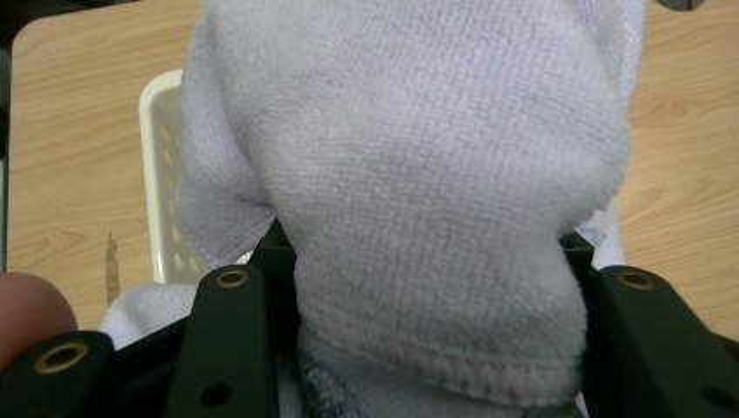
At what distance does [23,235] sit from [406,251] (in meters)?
0.33

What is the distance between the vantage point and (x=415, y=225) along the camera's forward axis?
63 mm

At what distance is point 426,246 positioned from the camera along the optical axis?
6.2 centimetres

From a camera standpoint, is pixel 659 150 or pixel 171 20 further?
pixel 171 20

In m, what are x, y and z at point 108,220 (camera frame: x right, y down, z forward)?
(-0.189, 0.008, 0.273)

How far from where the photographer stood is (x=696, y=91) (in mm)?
289

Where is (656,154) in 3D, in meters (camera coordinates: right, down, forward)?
(0.212, -0.041, 0.278)

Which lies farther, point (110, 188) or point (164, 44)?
point (164, 44)

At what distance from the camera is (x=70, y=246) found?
10.58 inches

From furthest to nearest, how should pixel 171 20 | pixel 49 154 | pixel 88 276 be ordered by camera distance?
1. pixel 171 20
2. pixel 49 154
3. pixel 88 276

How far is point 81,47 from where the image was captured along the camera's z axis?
30.6 centimetres

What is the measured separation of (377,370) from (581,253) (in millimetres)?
49

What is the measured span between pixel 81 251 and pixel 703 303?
433mm

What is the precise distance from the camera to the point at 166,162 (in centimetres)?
20.5

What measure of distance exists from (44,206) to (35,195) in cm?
1.1

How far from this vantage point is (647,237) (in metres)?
0.26

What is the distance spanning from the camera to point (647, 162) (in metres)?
0.28

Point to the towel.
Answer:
(419, 190)

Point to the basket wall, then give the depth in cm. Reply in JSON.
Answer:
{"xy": [166, 175], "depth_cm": 20.2}
